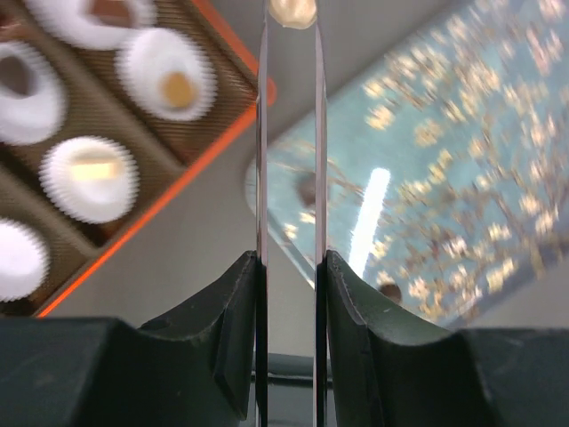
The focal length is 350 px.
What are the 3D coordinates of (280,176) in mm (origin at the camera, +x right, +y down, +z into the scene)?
(-9, -38, 351)

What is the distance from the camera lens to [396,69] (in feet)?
1.126

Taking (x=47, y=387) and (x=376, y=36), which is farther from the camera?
(x=376, y=36)

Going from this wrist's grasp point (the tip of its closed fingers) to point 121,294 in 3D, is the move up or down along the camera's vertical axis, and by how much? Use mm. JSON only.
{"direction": "down", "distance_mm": 64}

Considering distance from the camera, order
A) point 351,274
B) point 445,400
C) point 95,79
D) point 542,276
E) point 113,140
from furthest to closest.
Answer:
1. point 542,276
2. point 113,140
3. point 95,79
4. point 351,274
5. point 445,400

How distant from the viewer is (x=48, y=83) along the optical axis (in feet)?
0.926

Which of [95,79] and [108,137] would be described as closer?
[95,79]

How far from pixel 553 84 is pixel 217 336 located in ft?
1.501

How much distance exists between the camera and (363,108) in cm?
34.7

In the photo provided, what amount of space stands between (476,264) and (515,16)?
266 millimetres

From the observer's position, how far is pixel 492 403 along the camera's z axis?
0.029 metres

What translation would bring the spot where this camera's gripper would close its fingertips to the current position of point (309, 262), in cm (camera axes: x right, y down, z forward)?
(2.2, 3.4, 22.8)

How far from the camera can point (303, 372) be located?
419 millimetres

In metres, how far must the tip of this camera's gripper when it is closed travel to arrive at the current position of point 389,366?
0.108

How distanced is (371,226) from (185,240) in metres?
0.197

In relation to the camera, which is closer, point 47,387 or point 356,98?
point 47,387

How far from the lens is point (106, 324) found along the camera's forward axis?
0.034m

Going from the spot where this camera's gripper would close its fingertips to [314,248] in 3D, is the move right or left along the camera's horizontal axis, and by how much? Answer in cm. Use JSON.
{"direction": "right", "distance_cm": 2.6}

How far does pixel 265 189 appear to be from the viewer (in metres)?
0.352

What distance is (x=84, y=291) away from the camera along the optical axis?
0.354 m

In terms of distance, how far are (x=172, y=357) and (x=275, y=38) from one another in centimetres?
33.8

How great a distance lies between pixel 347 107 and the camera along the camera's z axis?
0.345 m

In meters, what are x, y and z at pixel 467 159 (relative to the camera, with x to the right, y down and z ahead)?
(0.193, -0.059, 0.373)

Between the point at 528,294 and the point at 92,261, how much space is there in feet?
1.611

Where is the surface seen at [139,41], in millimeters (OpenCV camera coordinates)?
(-124, -143, 284)

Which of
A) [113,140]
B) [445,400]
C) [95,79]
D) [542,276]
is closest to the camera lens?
[445,400]

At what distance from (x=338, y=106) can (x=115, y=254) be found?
0.269 meters
